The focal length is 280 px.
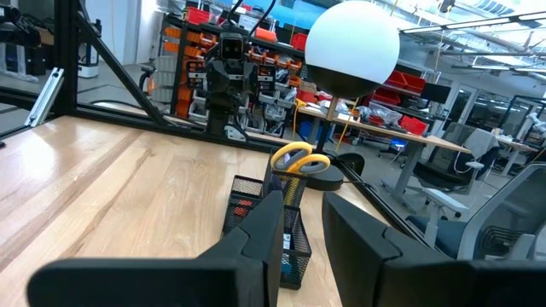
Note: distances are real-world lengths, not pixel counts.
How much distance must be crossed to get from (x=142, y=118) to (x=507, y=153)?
573.7 cm

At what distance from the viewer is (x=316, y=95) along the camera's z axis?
2838mm

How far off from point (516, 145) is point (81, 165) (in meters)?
5.642

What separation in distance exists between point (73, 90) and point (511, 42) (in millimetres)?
6028

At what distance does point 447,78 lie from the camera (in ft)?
16.132

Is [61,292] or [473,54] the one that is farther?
[473,54]

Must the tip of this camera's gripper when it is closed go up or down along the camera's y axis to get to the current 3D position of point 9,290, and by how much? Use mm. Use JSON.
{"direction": "down", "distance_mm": 99}

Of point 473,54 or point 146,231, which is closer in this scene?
point 146,231

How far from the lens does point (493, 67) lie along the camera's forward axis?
4604mm

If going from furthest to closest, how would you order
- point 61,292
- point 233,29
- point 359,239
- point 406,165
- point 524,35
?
point 524,35, point 406,165, point 233,29, point 359,239, point 61,292

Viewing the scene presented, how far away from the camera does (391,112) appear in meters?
2.720

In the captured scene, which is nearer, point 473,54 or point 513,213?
point 513,213

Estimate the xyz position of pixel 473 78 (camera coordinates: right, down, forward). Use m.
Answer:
(3.557, -1.369, 4.824)

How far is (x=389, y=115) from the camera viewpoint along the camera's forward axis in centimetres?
269.0

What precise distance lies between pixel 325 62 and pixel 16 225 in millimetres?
522

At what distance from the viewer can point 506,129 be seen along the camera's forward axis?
4712 millimetres

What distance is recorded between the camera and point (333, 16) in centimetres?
54.5

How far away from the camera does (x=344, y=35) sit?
1.721 feet

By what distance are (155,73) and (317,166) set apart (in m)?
2.705

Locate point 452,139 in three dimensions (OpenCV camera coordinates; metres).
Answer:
(2.006, -0.173, 3.055)

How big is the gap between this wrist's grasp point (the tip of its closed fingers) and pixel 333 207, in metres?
0.023

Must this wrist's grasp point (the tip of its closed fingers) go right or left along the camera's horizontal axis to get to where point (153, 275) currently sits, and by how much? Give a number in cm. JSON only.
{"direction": "left", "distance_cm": 2.6}

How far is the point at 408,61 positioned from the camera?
4.964m

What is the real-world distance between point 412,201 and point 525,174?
6.394 ft

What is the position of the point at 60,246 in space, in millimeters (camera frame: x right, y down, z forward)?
(-229, 99, 289)

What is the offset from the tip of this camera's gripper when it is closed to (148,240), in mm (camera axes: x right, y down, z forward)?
(-164, 86, 222)

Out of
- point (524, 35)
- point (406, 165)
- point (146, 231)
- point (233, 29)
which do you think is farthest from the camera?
point (524, 35)
